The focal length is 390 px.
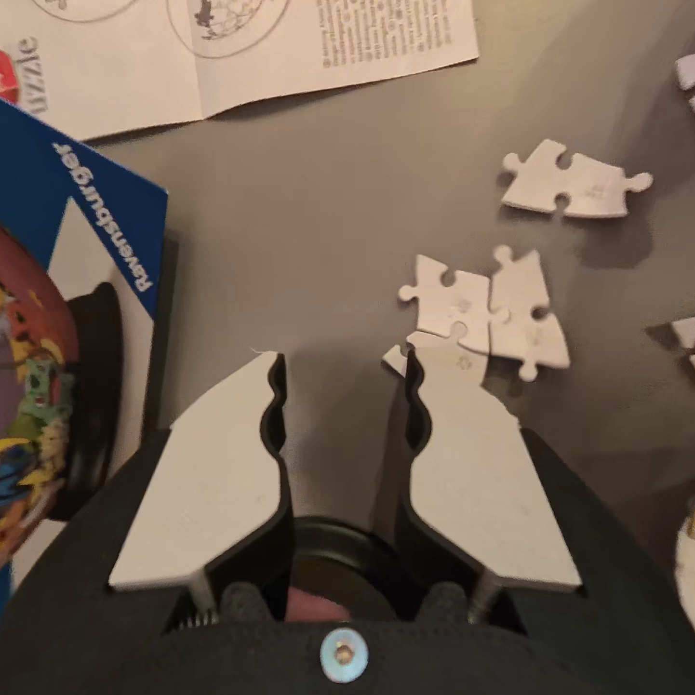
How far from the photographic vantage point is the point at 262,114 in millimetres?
159

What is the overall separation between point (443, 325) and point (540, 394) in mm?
44

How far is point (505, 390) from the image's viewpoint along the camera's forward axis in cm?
14.3

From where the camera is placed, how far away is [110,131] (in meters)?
0.165

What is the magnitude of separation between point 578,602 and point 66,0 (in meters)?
0.255

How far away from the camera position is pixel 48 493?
116mm

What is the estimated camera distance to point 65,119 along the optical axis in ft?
0.549

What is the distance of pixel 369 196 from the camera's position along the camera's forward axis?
0.501 feet

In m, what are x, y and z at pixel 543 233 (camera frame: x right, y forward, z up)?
(0.071, 0.144, 0.040)

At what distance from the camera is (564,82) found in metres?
0.146

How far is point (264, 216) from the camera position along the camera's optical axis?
0.157m

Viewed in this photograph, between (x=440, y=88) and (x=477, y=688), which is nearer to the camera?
(x=477, y=688)

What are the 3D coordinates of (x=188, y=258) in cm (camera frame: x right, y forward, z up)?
(-6.4, 16.0, 3.4)

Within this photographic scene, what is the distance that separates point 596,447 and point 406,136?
0.438 feet

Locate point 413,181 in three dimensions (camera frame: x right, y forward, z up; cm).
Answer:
(2.5, 15.1, 6.0)

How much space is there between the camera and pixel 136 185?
5.32 inches

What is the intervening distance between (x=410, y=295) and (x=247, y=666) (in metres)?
0.124

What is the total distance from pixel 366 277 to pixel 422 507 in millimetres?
99

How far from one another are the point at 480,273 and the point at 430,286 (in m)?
0.019

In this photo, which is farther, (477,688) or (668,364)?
(668,364)
